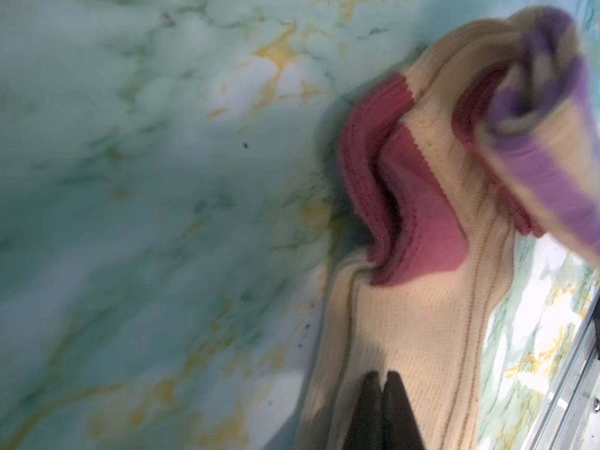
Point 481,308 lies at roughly 11.9 cm from the camera.
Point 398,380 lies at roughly 8.7 cm from the camera.
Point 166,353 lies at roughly 7.9 cm from the camera.
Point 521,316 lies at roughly 15.7 cm from the camera.
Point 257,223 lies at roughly 8.3 cm from the camera.
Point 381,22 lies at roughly 8.9 cm from the camera.
